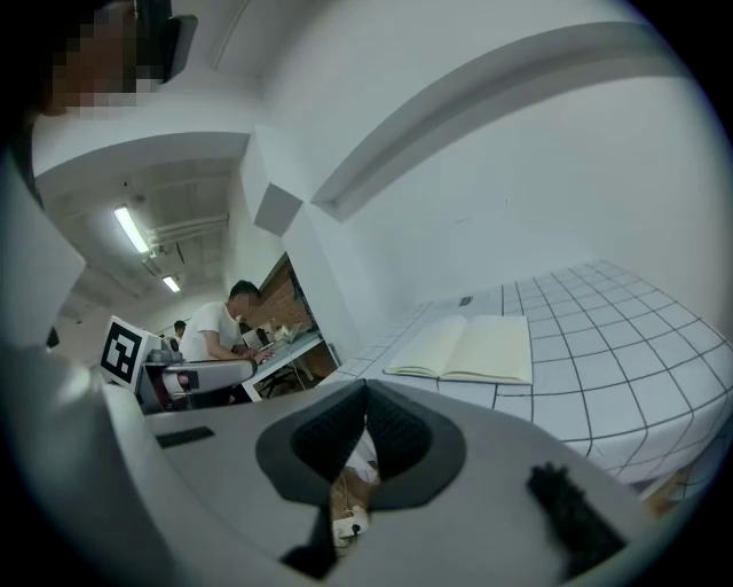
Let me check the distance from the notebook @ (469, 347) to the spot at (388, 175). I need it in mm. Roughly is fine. Approximately 739 mm.
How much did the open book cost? The photo doesn't show what the book cost, so I can't tell.
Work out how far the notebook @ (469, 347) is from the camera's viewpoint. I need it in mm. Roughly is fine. Approximately 307 mm.
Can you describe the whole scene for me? An open book with blank pages lies on a table covered with a white cloth that has a dark grid pattern, next to a white wall. To the left, a person in a white shirt sits working at a desk in a room with bright ceiling lights. Dark gripper fingers are in the foreground.
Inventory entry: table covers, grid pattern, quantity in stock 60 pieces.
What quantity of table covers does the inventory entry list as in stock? The entry lists 60 pieces in stock.
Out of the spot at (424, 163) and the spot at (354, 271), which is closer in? The spot at (424, 163).
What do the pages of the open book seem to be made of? They seem to be made of paper.
